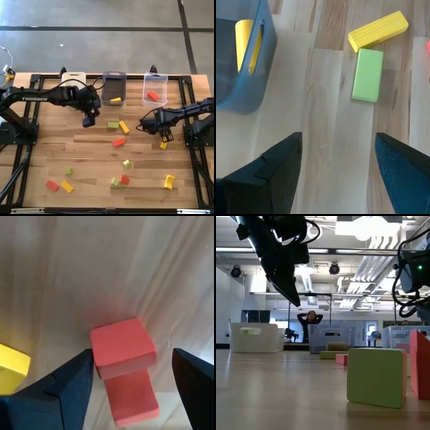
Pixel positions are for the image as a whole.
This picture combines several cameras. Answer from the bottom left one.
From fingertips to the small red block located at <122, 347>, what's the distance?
~1.5 cm
